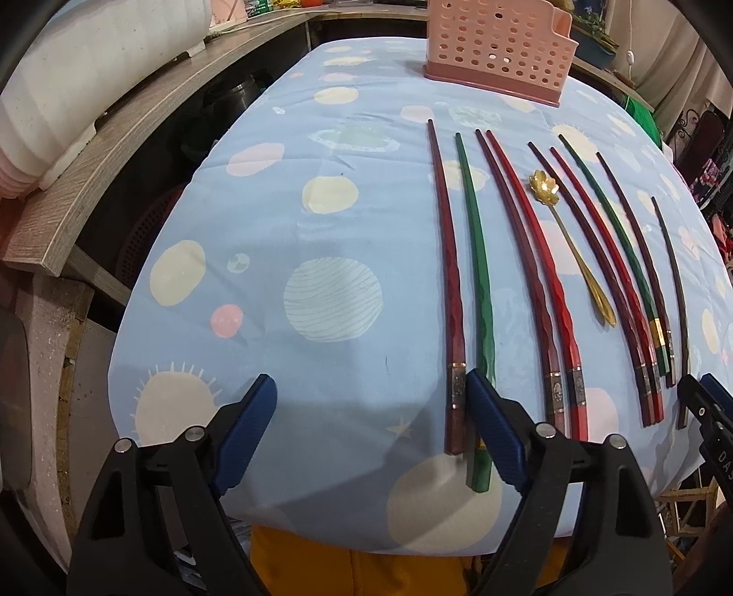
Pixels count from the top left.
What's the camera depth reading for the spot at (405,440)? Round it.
0.11 meters
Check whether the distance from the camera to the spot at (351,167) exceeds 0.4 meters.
no
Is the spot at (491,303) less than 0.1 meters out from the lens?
no
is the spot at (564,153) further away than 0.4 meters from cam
no
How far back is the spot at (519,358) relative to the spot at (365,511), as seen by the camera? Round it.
0.03 meters
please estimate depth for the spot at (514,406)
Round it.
0.08 meters
